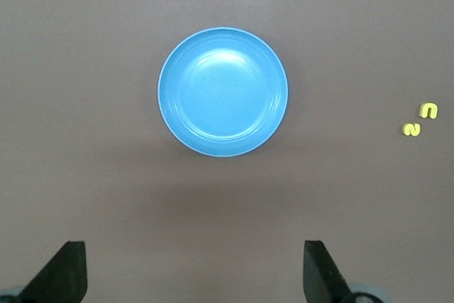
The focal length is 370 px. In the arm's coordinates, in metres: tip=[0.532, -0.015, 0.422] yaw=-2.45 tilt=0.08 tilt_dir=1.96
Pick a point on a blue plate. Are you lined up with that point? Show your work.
Blue plate: pixel (223, 86)
Where the gripper would land: (219, 105)
Offset right in the image: about 0.008 m
Offset up in the image: about 0.030 m
Image right, in the arm's axes = (cos(yaw), sin(yaw)) = (cos(-2.45), sin(-2.45)) = (-0.770, -0.638)
Image up, in the arm's axes = (-sin(yaw), cos(yaw)) = (0.638, -0.770)
Move = offset right * image right + offset up * image up = 0.008 * (-0.770, -0.638) + 0.030 * (0.638, -0.770) = (0.013, -0.028) m
Target = tip + move = (0.532, -0.015) + (0.013, -0.028) = (0.545, -0.043) m
Distance to move = sqrt(0.013^2 + (-0.028)^2) = 0.031 m
Lined up (within 0.02 m)? 0.031 >= 0.02, so no
